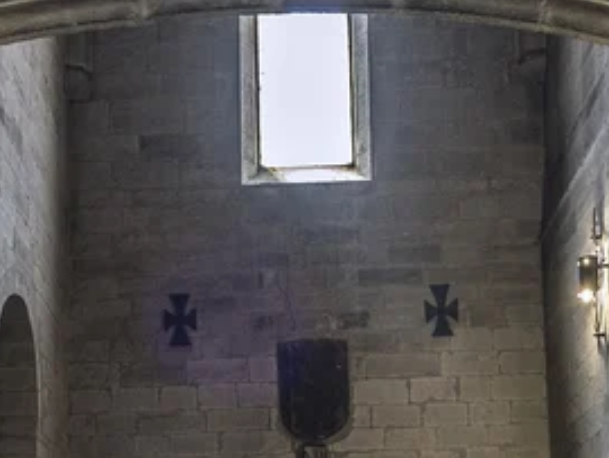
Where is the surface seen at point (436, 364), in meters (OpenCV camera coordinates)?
(1.00, 1.03, 14.96)

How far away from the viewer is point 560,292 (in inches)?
559

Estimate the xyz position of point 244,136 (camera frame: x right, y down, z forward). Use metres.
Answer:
(-0.47, -0.73, 15.42)

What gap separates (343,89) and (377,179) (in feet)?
2.89

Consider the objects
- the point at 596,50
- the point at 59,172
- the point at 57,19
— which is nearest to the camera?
the point at 57,19

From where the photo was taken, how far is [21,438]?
43.1ft

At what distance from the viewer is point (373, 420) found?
14.8 meters

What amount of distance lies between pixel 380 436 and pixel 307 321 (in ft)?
3.40

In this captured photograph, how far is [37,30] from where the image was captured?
295 inches

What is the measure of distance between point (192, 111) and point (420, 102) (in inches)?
70.4

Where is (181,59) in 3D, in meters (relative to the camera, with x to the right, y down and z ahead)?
(-0.97, -1.33, 15.49)

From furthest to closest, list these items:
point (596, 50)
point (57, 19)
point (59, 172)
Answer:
1. point (59, 172)
2. point (596, 50)
3. point (57, 19)

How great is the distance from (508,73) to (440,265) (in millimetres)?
1615

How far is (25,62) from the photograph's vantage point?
43.6 ft

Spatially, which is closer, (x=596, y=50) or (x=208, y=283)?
(x=596, y=50)

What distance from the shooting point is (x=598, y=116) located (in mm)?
12432

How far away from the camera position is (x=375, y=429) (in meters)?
14.8

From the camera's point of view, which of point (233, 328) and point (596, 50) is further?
point (233, 328)

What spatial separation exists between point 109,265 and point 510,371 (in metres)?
3.18

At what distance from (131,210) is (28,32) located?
305 inches

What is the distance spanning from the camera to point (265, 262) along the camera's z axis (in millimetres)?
15112

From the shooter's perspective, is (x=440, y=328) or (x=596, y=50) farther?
(x=440, y=328)

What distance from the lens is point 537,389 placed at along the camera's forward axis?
14.9 m
